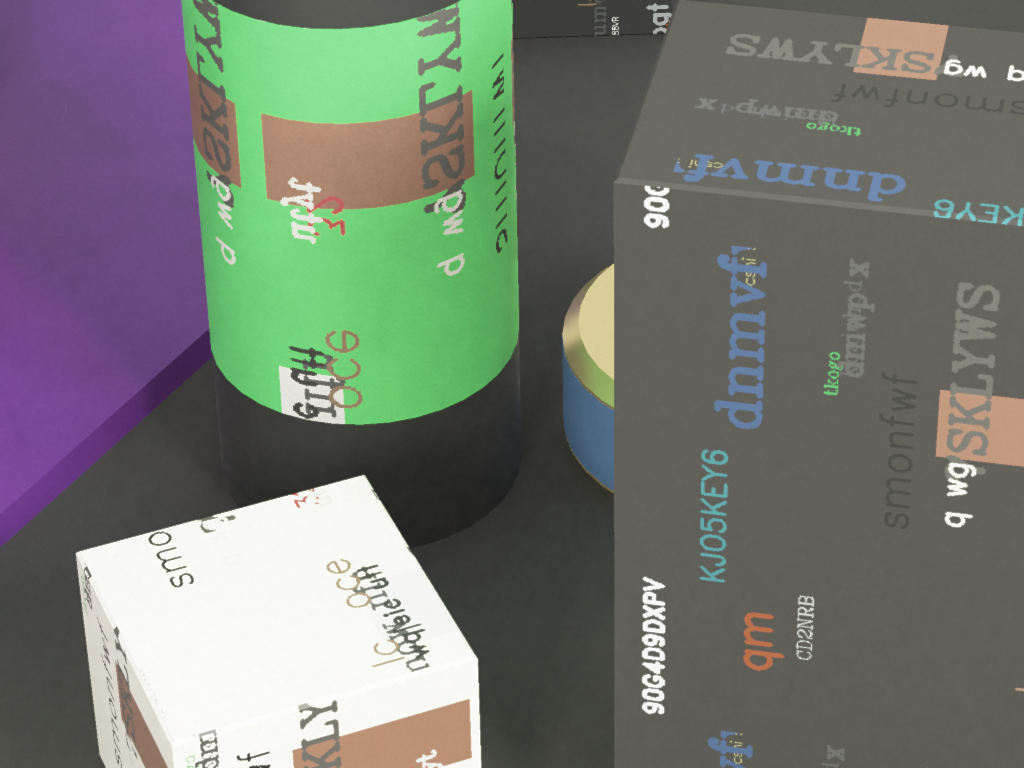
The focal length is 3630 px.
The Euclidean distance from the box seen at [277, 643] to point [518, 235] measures 25 centimetres.
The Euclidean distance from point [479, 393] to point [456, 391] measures 1 centimetre.
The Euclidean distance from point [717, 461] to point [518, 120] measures 33 centimetres.
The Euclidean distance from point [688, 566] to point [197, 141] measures 17 centimetres.
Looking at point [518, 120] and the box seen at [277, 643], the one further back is point [518, 120].
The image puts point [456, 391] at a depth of 87 centimetres.
